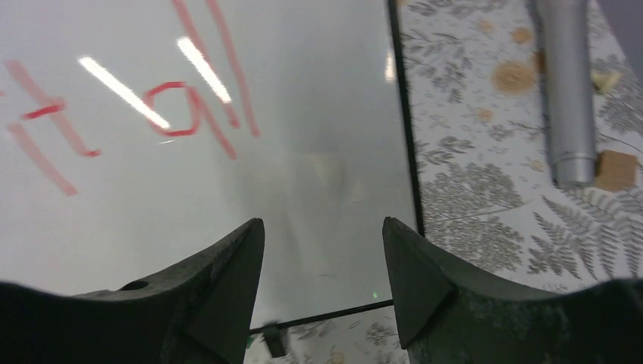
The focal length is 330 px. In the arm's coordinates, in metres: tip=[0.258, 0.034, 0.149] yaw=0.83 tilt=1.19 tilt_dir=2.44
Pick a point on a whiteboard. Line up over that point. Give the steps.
Whiteboard: at (161, 147)
Where the gripper would land: (335, 248)
Offset right in the image ≈ -0.091 m
Offset up in the image ≈ 0.048 m
Image right, in the arm's axes = (cos(yaw), sin(yaw)) = (cos(0.83), sin(0.83)) = (0.675, 0.738)
Image up, in the arm's axes = (-sin(yaw), cos(yaw)) = (-0.738, 0.675)
Move = offset right * image right + offset up * image up = -0.091 * (0.675, 0.738) + 0.048 * (-0.738, 0.675) = (-0.097, -0.035) m
Target = tip + move = (0.258, 0.034) + (-0.097, -0.035) = (0.161, -0.001) m
Length of the move = sqrt((-0.097)^2 + (-0.035)^2) = 0.103 m
Lined up already (within 0.02 m)? 0.103 >= 0.02, so no
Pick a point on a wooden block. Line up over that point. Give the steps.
Wooden block: at (617, 168)
Where the gripper would land: (335, 248)
Offset right in the image ≈ 0.229 m
Offset up in the image ≈ 0.065 m
Image right, in the arm's axes = (cos(yaw), sin(yaw)) = (cos(0.83), sin(0.83)) = (0.675, 0.738)
Image up, in the arm's axes = (-sin(yaw), cos(yaw)) = (-0.738, 0.675)
Move = offset right * image right + offset up * image up = 0.229 * (0.675, 0.738) + 0.065 * (-0.738, 0.675) = (0.107, 0.213) m
Target = tip + move = (0.258, 0.034) + (0.107, 0.213) = (0.365, 0.247) m
Length of the move = sqrt(0.107^2 + 0.213^2) = 0.238 m
Lined up already (within 0.02 m)? 0.238 >= 0.02, so no
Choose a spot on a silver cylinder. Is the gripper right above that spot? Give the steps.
Silver cylinder: at (563, 91)
Where the gripper would land: (335, 248)
Offset right in the image ≈ 0.202 m
Offset up in the image ≈ 0.139 m
Image right, in the arm's axes = (cos(yaw), sin(yaw)) = (cos(0.83), sin(0.83)) = (0.675, 0.738)
Image up, in the arm's axes = (-sin(yaw), cos(yaw)) = (-0.738, 0.675)
Move = offset right * image right + offset up * image up = 0.202 * (0.675, 0.738) + 0.139 * (-0.738, 0.675) = (0.034, 0.243) m
Target = tip + move = (0.258, 0.034) + (0.034, 0.243) = (0.292, 0.277) m
Length of the move = sqrt(0.034^2 + 0.243^2) = 0.245 m
Lined up (within 0.02 m)? 0.245 >= 0.02, so no
